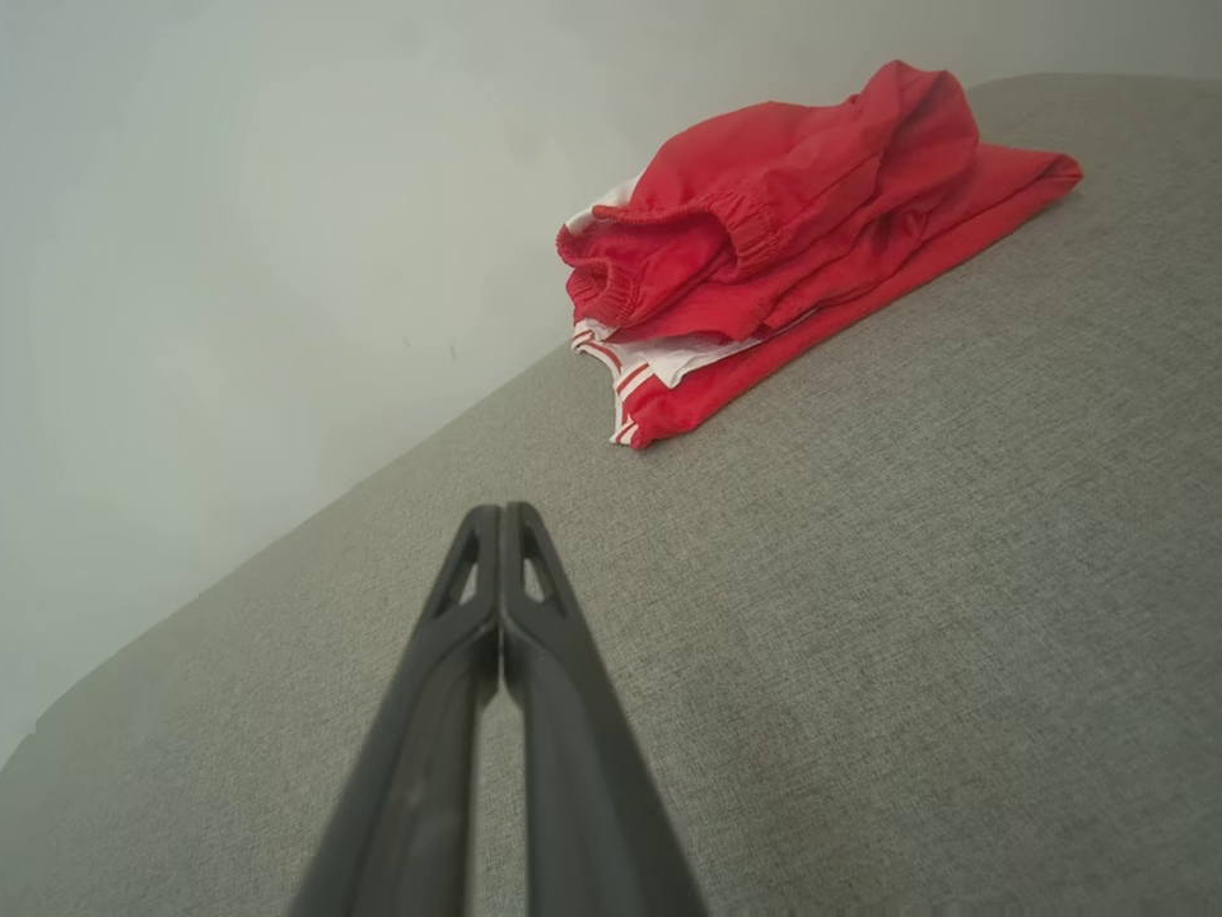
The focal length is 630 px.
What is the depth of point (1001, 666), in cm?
15.2
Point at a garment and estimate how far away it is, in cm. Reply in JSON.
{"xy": [792, 231], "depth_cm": 24.4}
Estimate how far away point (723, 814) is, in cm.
16.6
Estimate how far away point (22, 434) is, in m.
0.603
